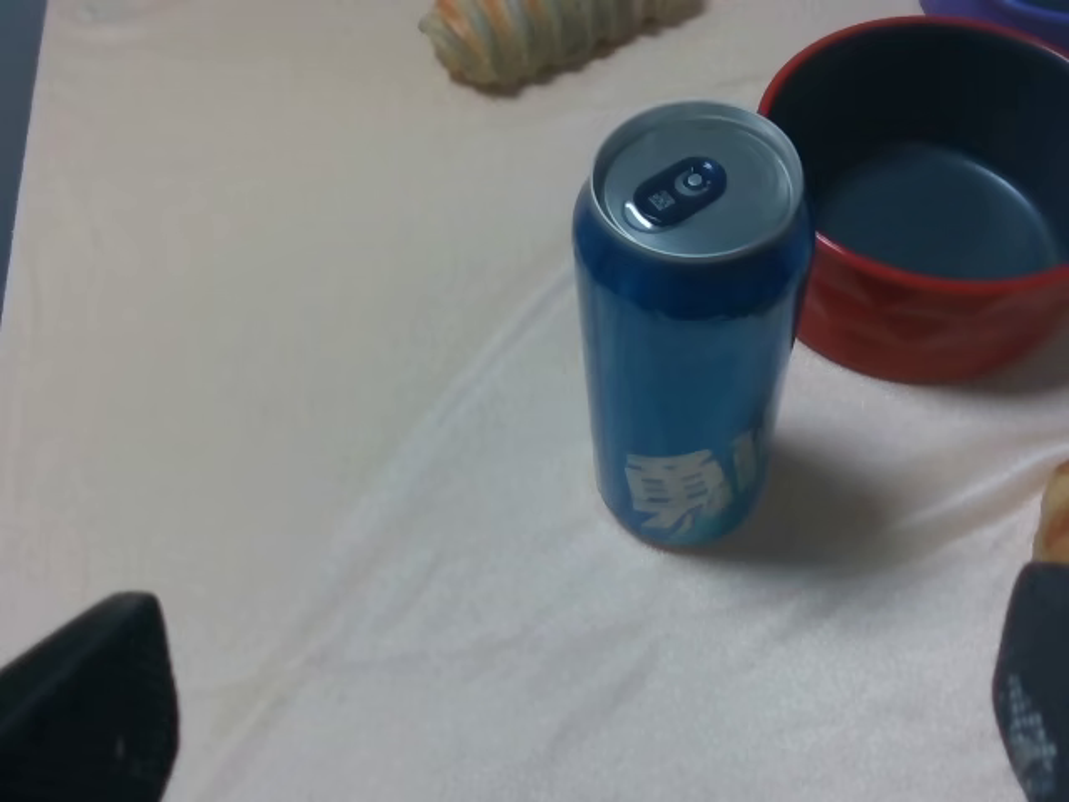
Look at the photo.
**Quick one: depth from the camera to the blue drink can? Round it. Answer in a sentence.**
I'd say 10 in.

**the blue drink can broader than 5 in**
No

